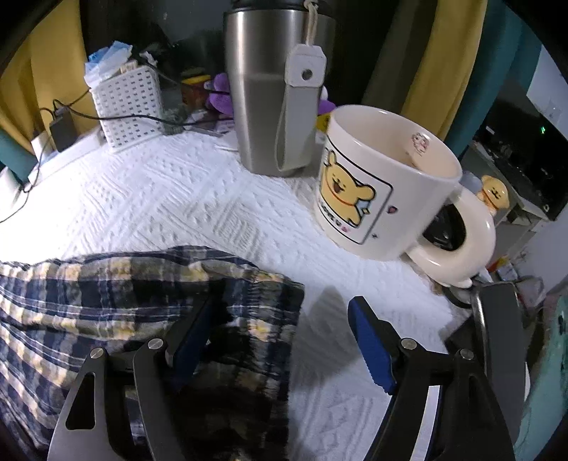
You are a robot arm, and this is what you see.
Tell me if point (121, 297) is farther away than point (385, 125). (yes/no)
no
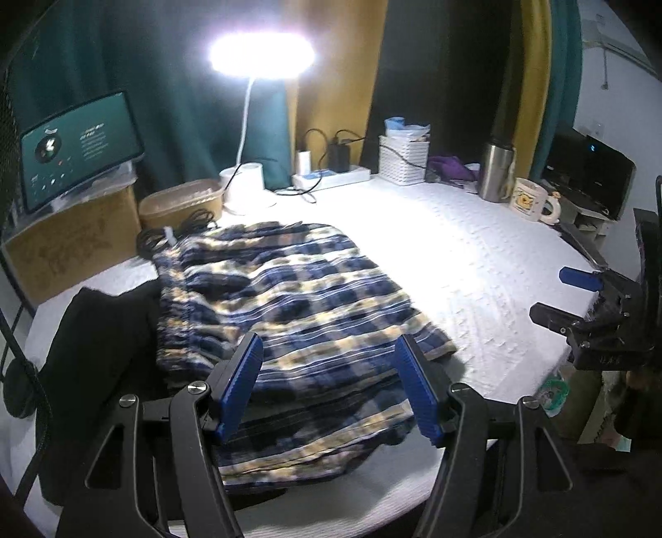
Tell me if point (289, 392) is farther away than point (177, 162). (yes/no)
no
